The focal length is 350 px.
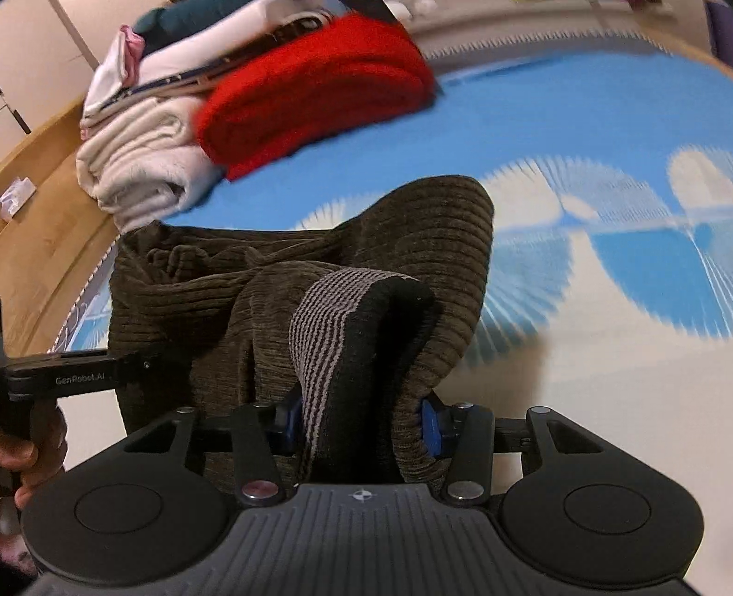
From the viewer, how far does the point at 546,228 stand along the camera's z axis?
0.365m

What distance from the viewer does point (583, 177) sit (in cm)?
38.9

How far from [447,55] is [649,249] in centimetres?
100.2

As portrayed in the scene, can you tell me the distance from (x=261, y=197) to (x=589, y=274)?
25.65 inches

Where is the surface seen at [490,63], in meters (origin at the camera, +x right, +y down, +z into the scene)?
(0.342, -0.650, 0.760)

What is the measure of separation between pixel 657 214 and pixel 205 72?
3.351 ft

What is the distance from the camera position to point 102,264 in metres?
1.015

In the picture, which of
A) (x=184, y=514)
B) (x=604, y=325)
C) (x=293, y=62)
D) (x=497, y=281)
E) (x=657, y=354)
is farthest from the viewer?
(x=293, y=62)

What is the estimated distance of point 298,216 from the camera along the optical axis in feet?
1.961

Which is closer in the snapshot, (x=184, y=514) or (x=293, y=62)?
(x=184, y=514)

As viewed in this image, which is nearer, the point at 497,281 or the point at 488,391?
the point at 488,391

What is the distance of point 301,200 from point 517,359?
49.6 cm

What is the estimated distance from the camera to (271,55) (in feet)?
2.158

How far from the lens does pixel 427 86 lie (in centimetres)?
67.8

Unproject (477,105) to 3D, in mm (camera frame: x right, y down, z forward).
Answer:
(234, -406, 627)

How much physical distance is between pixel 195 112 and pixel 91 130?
0.464 meters

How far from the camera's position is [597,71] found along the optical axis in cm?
56.6

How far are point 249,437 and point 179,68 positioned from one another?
3.442 feet

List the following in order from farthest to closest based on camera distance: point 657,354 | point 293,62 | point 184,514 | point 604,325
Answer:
point 293,62 → point 604,325 → point 657,354 → point 184,514

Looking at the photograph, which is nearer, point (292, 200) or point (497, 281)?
point (497, 281)

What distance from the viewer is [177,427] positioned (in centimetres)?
7.6

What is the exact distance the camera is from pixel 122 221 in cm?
104.2

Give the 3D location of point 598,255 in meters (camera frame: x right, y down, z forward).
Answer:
(0.250, -0.047, 0.313)
